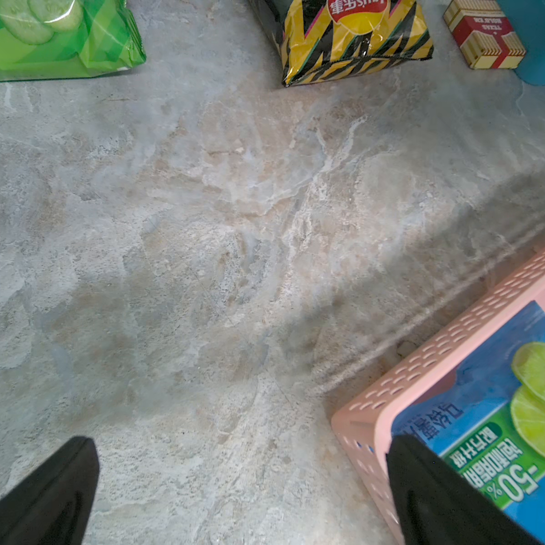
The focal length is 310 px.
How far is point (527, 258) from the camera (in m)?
0.297
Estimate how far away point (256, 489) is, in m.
0.202
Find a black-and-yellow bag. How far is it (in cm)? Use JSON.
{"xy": [336, 38], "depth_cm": 29.2}
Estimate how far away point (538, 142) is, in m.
0.359
